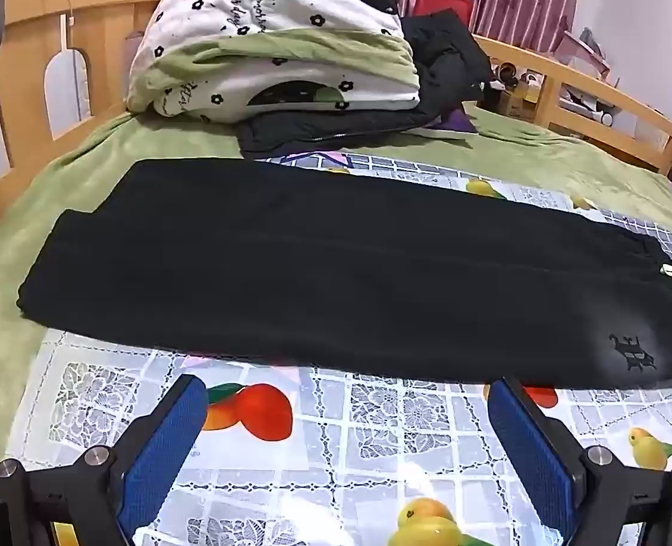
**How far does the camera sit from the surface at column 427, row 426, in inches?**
10.3 inches.

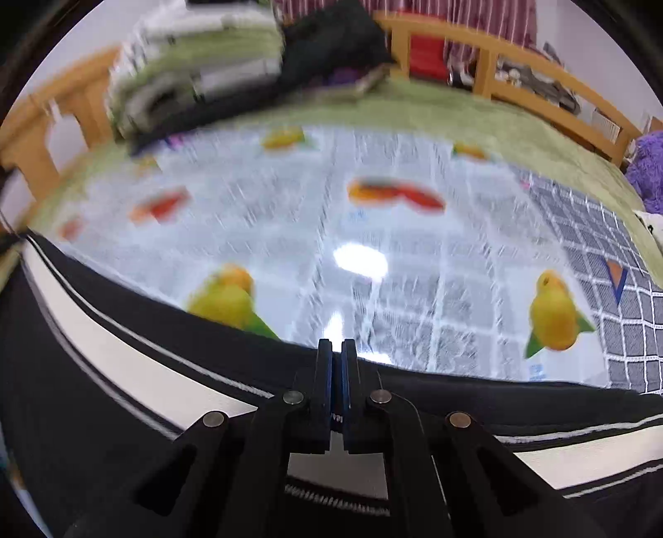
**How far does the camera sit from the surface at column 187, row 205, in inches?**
8.2 inches.

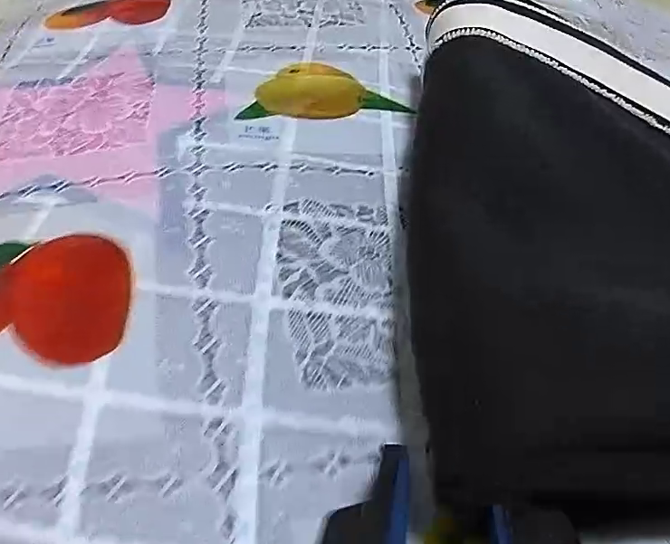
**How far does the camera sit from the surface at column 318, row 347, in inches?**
6.1 inches.

